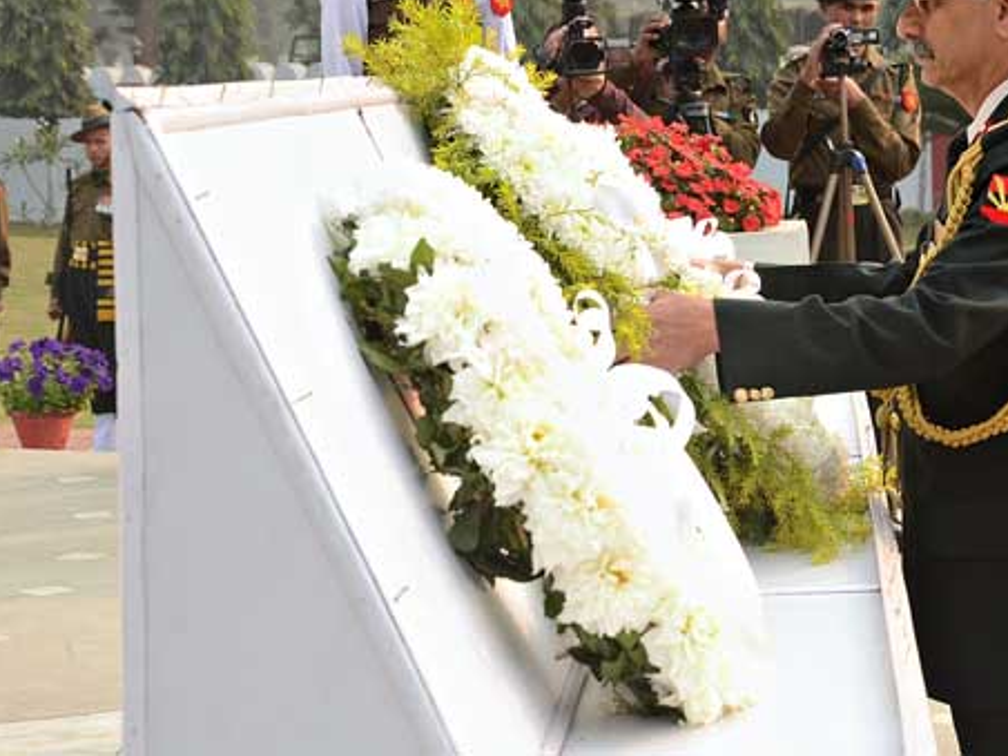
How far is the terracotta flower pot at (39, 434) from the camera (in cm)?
1162.9
